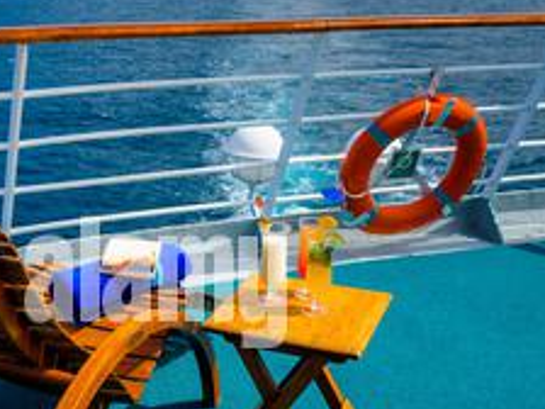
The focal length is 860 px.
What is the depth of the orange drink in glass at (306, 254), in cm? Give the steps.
Opposite edges: (309, 221), (302, 278)
True size ≈ 17.1 cm
Apparent size = √((309 − 302)² + (278 − 221)²) = 57 px
Distance from the camera = focal length × true size ÷ apparent size = 860 × 17.1 ÷ 57 = 258.0 cm
